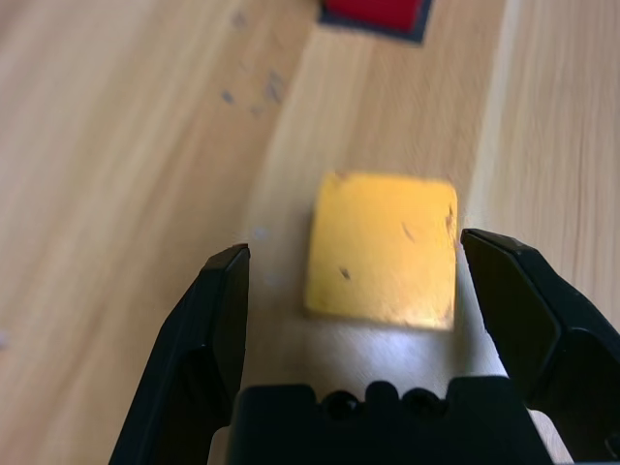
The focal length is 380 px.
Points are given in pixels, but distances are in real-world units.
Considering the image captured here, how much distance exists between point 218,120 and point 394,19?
0.09 meters

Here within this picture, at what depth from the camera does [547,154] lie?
15.4 centimetres

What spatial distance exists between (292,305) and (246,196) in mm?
46

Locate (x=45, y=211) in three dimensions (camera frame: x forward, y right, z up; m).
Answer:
(0.151, -0.105, 0.009)

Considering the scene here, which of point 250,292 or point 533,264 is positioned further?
point 250,292

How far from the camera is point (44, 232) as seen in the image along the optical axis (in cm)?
14.8

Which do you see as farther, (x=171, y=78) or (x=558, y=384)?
(x=171, y=78)

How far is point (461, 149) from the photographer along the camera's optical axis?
0.16 meters

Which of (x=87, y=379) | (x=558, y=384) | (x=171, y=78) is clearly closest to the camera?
(x=558, y=384)

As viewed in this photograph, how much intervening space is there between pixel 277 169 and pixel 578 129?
125 millimetres

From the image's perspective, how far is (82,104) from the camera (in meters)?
0.16

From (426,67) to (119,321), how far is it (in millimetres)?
161

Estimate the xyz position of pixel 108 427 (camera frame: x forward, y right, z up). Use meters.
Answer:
(0.127, -0.067, -0.065)

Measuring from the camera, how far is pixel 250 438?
0.06 meters

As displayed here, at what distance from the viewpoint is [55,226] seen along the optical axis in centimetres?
14.9

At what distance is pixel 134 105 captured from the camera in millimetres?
164

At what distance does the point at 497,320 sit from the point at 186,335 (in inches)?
2.98

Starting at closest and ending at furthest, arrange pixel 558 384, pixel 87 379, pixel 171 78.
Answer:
pixel 558 384 → pixel 87 379 → pixel 171 78

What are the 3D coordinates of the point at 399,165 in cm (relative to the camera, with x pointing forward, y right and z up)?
(15.4, 3.6, 2.8)

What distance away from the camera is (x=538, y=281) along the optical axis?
0.269 feet

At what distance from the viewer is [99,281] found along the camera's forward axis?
0.465ft

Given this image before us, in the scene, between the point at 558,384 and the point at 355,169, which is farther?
the point at 355,169

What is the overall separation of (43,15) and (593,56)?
0.24 m
